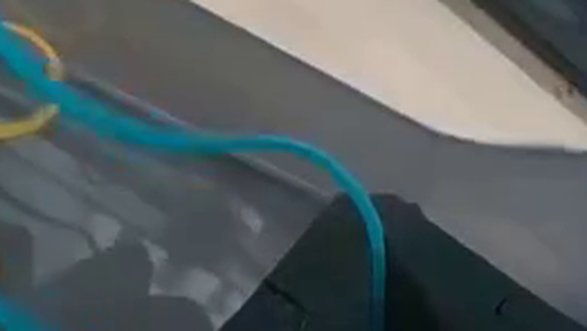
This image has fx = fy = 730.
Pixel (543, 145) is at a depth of 23.6cm.
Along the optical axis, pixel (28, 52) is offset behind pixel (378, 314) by 8.4cm.
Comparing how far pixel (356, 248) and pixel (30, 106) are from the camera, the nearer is pixel (356, 248).
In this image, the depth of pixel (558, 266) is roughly 23.1cm.
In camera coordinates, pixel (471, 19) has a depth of 23.1cm.
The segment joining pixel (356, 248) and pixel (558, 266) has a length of 16.4cm.
